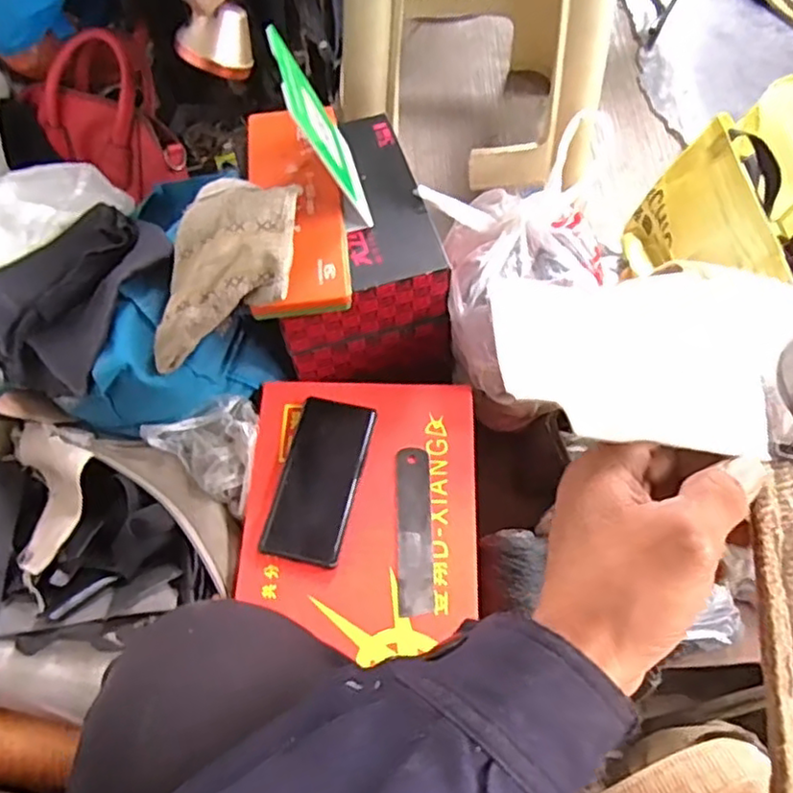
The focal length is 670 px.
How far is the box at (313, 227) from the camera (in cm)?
63.7
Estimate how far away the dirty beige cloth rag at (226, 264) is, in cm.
59.4
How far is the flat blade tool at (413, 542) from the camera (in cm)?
64.0
